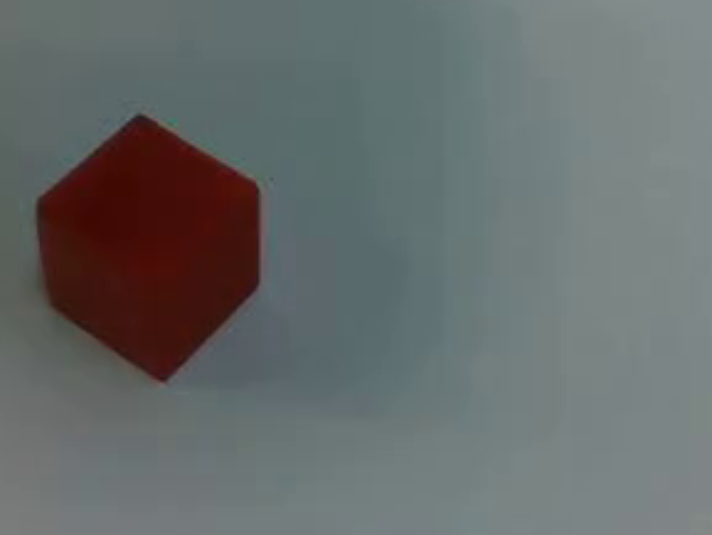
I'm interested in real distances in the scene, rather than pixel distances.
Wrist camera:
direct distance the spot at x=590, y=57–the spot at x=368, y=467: 19 centimetres
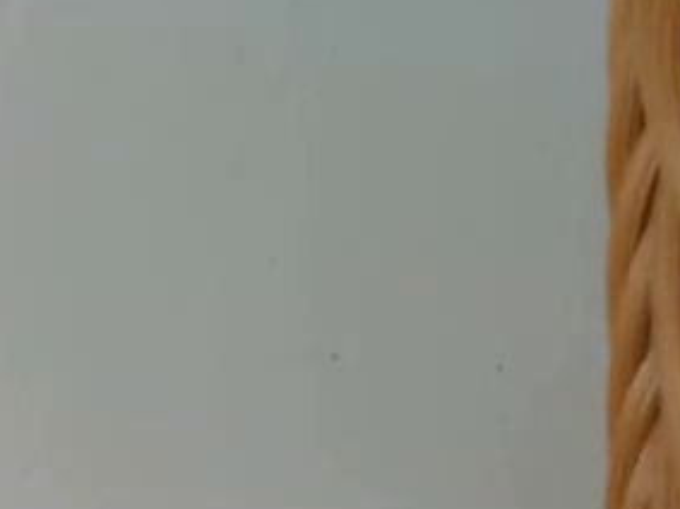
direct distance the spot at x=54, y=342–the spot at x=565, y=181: 10 centimetres
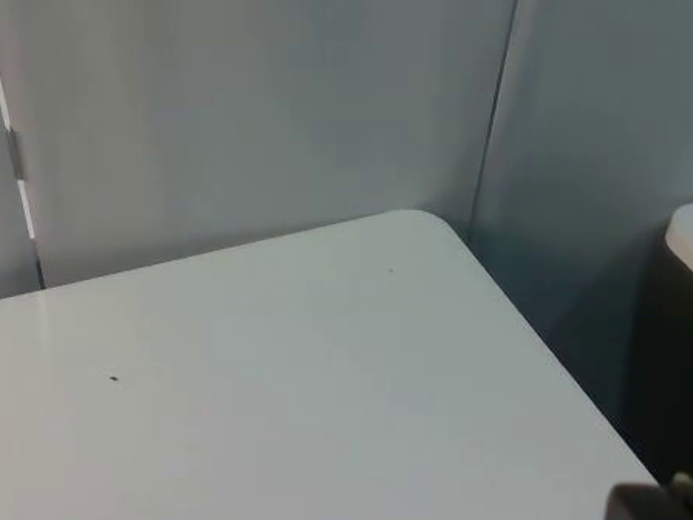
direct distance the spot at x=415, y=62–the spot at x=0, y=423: 42 centimetres
